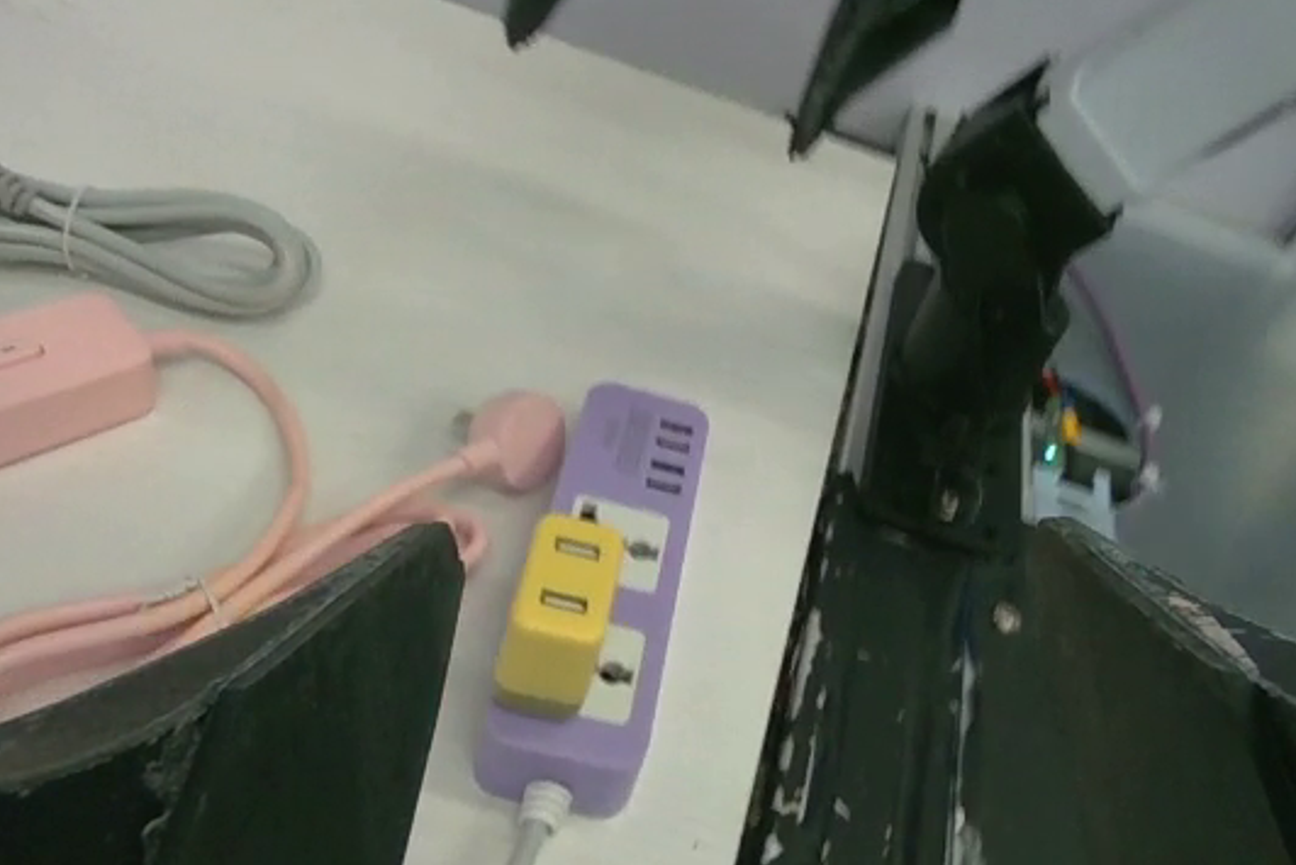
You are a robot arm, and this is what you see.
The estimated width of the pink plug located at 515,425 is 4 cm.
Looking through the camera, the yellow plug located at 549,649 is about 28 cm away.
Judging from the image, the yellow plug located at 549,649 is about 6 cm long.
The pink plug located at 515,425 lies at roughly 38 cm from the camera.
